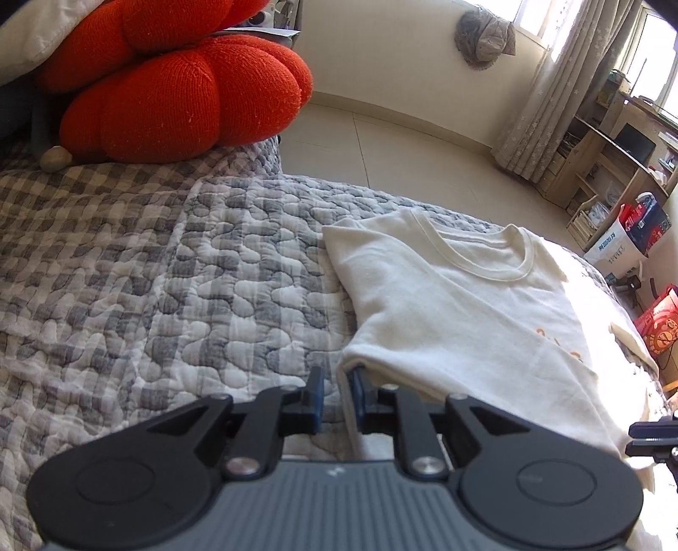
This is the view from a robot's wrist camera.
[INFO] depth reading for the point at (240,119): 284 mm
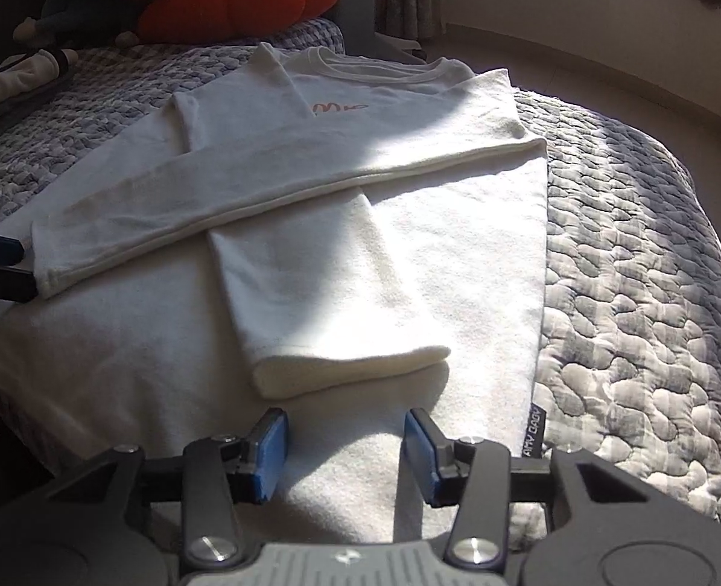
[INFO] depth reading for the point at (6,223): 249 mm
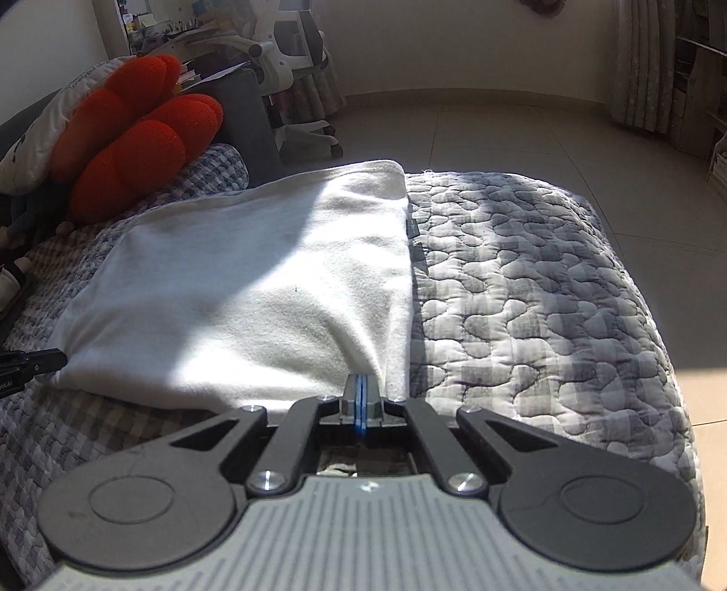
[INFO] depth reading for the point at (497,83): 1598 mm
